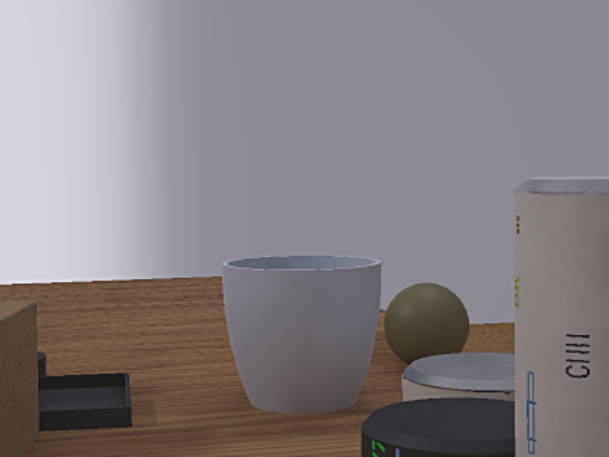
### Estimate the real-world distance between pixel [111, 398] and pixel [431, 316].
~21.0 cm

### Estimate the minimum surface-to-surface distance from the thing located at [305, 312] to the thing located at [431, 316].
~5.9 cm

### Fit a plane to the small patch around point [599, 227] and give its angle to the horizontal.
~90°

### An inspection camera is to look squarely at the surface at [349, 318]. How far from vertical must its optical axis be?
~83°

